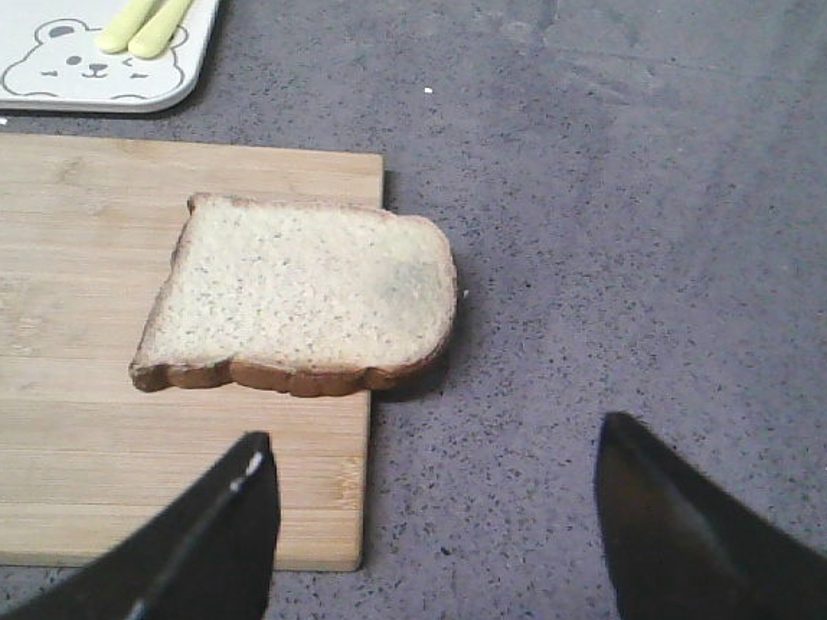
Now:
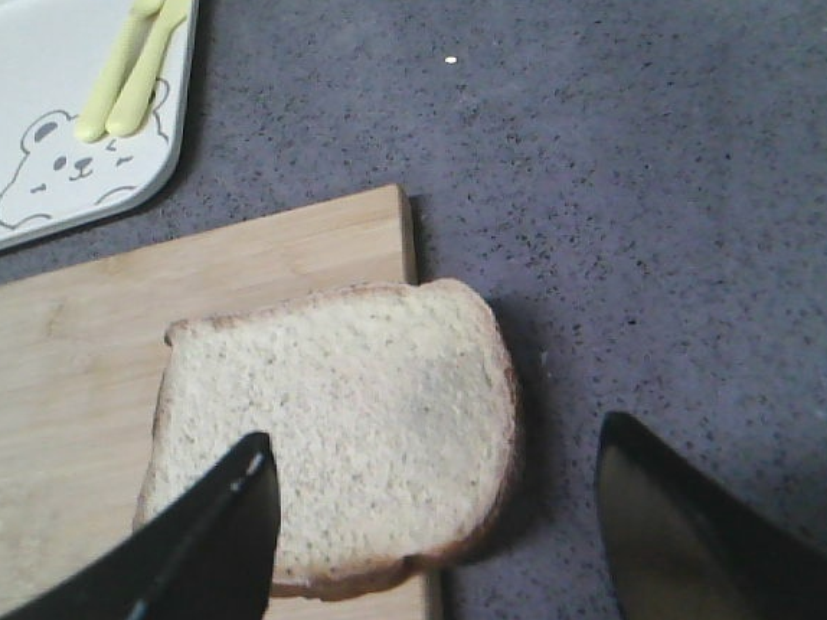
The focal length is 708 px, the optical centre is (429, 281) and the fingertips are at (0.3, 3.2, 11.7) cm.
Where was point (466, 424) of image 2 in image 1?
[421, 303]
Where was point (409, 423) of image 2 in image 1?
[381, 294]
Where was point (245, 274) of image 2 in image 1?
[249, 181]
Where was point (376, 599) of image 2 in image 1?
[330, 400]
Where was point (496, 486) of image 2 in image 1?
[437, 340]
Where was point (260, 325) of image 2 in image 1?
[271, 211]
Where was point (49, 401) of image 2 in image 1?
[58, 227]
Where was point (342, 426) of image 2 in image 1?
[330, 286]
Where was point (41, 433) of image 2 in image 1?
[49, 247]
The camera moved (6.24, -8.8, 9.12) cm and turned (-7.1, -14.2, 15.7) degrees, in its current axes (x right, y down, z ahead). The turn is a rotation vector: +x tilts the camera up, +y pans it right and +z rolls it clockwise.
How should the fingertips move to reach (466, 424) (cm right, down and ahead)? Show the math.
In image 1: (421, 303)
Lens distortion: small
Corrected for the turn = (421, 303) rotated by (7.1, 14.2, -15.7) degrees = (592, 192)
Disparity in y = 192 - 424 = -232 px
Pixels from centre = 192 - 281 = -89 px
Depth = (focal length * move down - pixels from centre * move ahead) / disparity = (708 * (-8.8) - (-89) * 9.12) / (-232) = (-6230.4 - (-811.68)) / (-232) = -5418.72 / (-232) = 23.4 cm
Right of the camera = (x - centre x) * depth / focal length = (466 - 429) * 23.4 / 708 = 1.2 cm
Down from the camera = (y - centre y) * depth / focal length = (424 - 281) * 23.4 / 708 = 4.7 cm
Offset = (right, down, depth) - fingertips = (1.2, 4.7, 23.4) - (0.3, 3.2, 11.7) = (0.9, 1.5, 11.7) cm
Would closing now pinch that exact spot? no
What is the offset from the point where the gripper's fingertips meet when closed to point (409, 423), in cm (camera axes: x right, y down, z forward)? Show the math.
In image 1: (381, 294)
Lens distortion: small
Corrected for the turn = (381, 294) rotated by (7.1, 14.2, -15.7) degrees = (549, 195)
Disparity in y = 195 - 423 = -228 px
Pixels from centre = 195 - 281 = -86 px
Depth = (focal length * move down - pixels from centre * move ahead) / disparity = (708 * (-8.8) - (-86) * 9.12) / (-228) = (-6230.4 - (-784.32)) / (-228) = -5446.08 / (-228) = 23.9 cm
Right of the camera = (x - centre x) * depth / focal length = (409 - 429) * 23.9 / 708 = -0.7 cm
Down from the camera = (y - centre y) * depth / focal length = (423 - 281) * 23.9 / 708 = 4.8 cm
Offset = (right, down, depth) - fingertips = (-0.7, 4.8, 23.9) - (0.3, 3.2, 11.7) = (-1.0, 1.6, 12.2) cm
Would closing now pinch that exact spot? no
